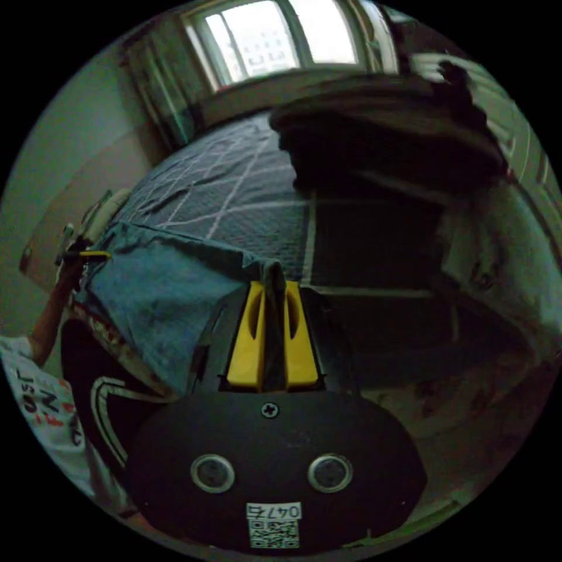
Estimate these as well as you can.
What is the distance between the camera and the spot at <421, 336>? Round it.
0.14 m.
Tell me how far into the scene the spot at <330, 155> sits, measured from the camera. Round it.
0.19 m.
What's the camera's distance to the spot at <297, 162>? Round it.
0.24 m.
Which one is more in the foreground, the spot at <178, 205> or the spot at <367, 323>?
The spot at <367, 323>.
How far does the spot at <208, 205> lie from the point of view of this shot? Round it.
0.35 m.
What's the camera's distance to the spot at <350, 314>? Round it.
0.17 m.
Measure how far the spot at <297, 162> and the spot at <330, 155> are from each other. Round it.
0.07 m.
